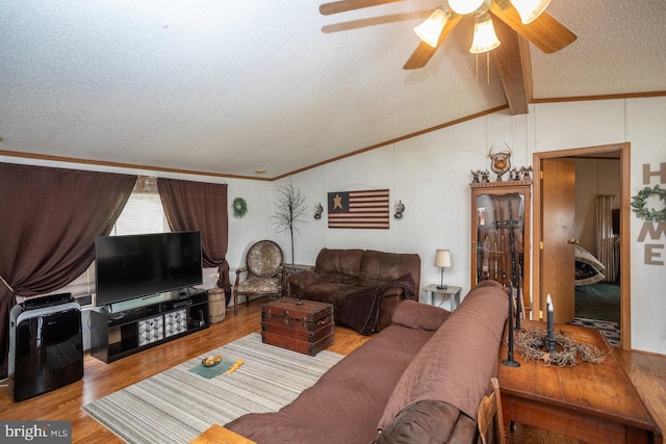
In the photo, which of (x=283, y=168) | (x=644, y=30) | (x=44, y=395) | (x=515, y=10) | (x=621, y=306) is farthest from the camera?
(x=283, y=168)

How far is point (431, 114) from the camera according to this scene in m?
3.96

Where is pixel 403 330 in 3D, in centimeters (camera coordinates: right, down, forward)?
(60, 92, 275)

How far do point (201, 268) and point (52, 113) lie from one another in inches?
94.2

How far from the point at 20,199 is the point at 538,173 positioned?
17.8 feet

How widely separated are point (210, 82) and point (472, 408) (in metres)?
2.56

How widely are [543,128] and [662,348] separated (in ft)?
8.45

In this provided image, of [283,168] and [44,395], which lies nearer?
[44,395]

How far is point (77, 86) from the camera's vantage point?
2.21 meters

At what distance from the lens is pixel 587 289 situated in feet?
19.9

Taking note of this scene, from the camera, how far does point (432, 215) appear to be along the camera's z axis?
180 inches

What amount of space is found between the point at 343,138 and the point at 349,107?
105 cm

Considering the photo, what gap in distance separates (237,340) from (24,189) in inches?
101

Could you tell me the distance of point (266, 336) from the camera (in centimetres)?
364

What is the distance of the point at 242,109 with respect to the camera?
2.98m

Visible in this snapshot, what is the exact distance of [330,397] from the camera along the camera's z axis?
5.92 feet

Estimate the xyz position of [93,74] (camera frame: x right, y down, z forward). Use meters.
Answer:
(-1.55, -0.95, 2.09)

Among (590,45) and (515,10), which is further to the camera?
(590,45)

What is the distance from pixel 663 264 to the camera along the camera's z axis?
10.5ft

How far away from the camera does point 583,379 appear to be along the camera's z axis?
141cm

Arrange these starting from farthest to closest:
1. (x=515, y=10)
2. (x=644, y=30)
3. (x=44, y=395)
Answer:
(x=44, y=395) → (x=644, y=30) → (x=515, y=10)

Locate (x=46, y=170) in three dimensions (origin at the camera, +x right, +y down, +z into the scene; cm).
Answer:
(-283, -51, 321)

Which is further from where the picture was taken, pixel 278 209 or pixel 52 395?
pixel 278 209
